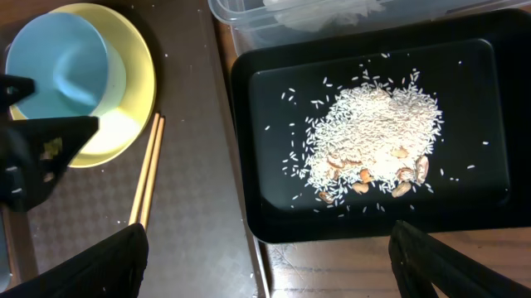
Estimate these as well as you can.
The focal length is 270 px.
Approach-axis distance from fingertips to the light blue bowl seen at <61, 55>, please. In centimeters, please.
Roughly 25.8 cm ahead of the tips.
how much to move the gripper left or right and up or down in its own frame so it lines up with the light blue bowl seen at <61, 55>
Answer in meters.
You'd move 0.239 m left and 0.040 m up.
